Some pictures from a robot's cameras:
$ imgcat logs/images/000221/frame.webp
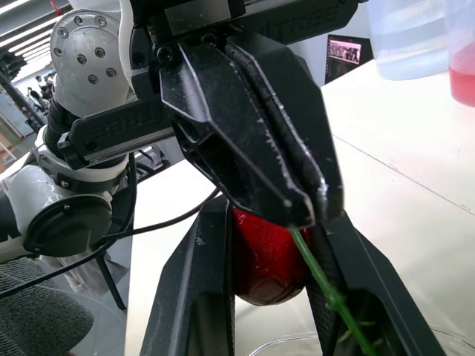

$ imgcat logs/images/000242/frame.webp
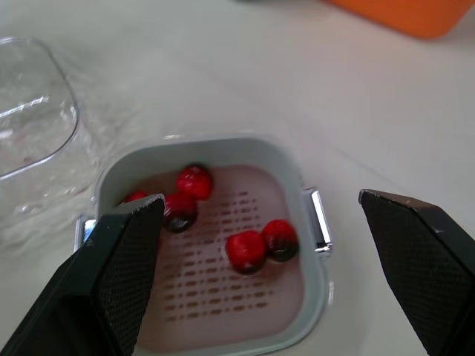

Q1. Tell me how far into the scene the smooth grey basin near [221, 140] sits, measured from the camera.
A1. Around 24 cm.

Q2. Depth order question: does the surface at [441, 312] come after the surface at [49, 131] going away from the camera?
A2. No.

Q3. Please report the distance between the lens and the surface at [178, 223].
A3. Around 22 cm.

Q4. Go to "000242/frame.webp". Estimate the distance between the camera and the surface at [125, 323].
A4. Around 7 cm.

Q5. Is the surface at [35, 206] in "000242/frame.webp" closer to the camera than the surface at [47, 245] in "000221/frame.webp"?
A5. No.

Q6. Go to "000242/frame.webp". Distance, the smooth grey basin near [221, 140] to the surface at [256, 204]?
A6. Around 6 cm.

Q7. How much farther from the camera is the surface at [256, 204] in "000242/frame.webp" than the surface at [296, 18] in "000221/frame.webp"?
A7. 16 cm.

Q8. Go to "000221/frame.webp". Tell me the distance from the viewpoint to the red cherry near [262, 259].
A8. Around 7 cm.

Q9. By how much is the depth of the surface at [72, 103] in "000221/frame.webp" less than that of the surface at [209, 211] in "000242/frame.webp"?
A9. 7 cm.

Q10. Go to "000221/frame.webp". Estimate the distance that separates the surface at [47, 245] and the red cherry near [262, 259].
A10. Around 22 cm.

